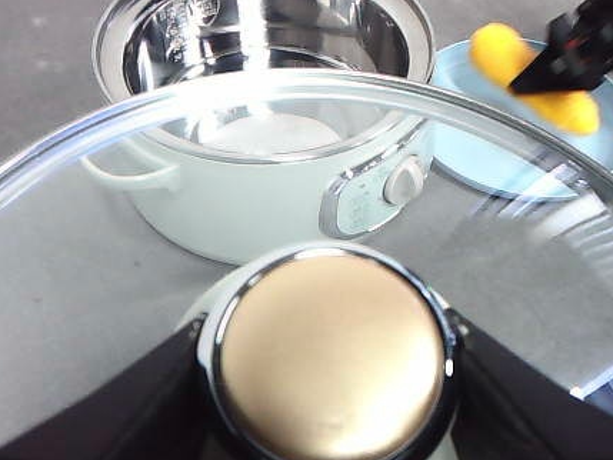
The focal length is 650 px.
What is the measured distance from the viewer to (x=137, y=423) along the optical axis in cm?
9.0

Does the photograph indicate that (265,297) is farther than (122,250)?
No

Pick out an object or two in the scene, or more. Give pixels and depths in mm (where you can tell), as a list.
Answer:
- corn (560, 112): 502 mm
- clear glass lid (76, 216)

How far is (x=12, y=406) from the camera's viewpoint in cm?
44.2

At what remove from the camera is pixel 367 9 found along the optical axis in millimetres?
500

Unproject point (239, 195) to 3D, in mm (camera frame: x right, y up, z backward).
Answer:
(-41, 22, -397)

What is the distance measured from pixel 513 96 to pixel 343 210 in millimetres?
206

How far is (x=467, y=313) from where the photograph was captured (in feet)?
1.55

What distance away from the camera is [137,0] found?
48.4 centimetres

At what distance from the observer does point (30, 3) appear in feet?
2.30

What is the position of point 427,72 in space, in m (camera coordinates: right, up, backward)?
(0.082, 0.106, -0.429)

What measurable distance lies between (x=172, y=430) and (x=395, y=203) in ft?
1.16

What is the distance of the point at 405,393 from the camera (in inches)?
3.87

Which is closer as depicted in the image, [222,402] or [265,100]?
[222,402]

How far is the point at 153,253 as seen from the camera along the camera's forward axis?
511mm

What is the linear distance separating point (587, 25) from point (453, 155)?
156 millimetres

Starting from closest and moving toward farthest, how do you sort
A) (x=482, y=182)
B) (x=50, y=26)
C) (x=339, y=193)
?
1. (x=339, y=193)
2. (x=482, y=182)
3. (x=50, y=26)

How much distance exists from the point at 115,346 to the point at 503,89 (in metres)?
0.36
